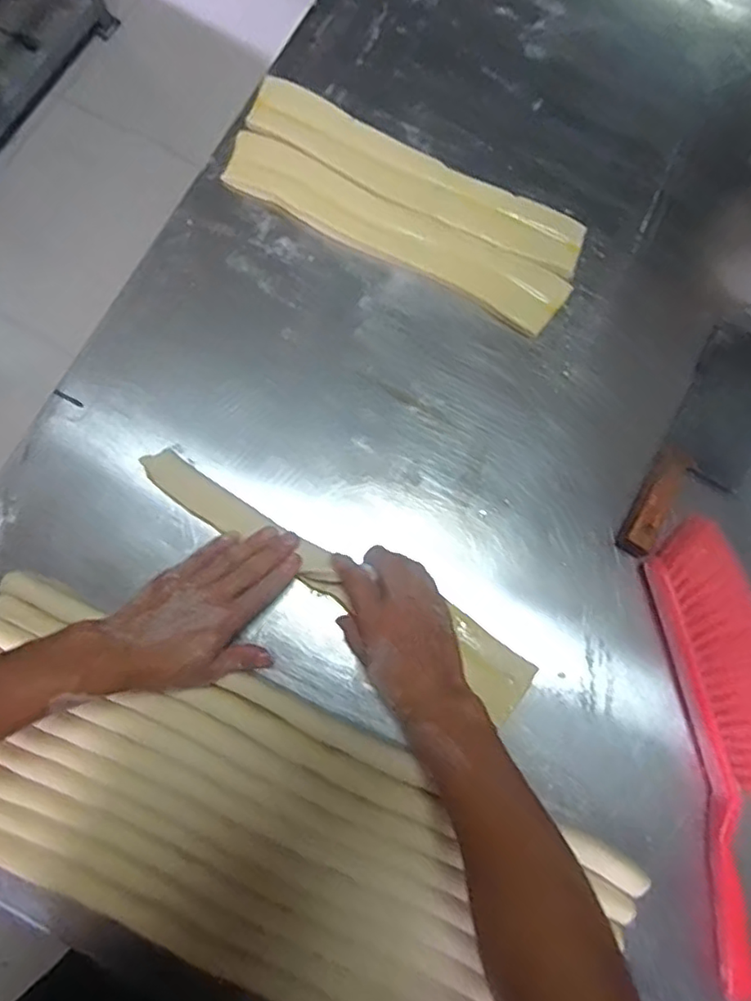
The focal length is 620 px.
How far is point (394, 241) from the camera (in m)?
0.673
